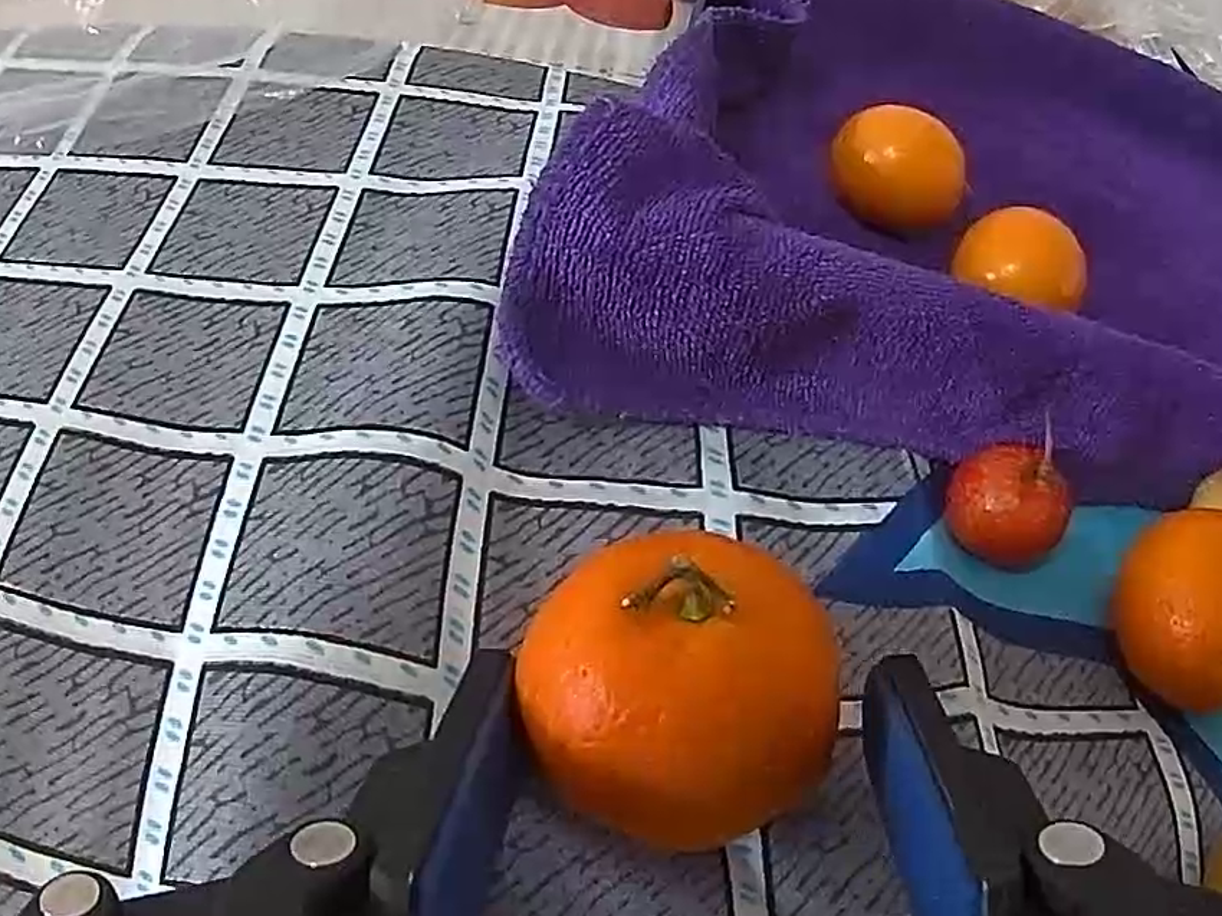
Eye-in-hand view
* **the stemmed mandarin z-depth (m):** 0.10
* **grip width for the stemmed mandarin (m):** 0.04
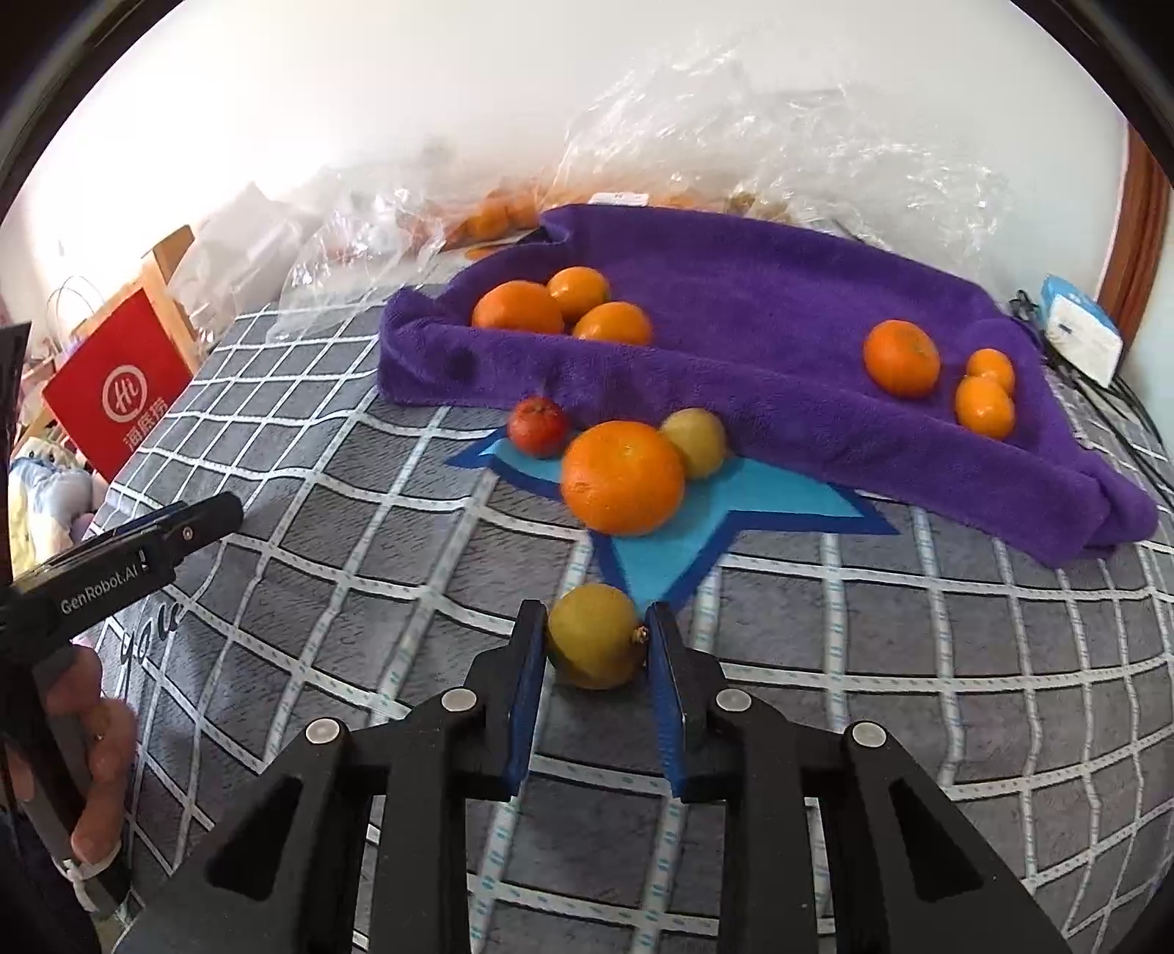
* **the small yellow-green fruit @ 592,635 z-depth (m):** 0.10
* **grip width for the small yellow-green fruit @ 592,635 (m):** 0.02
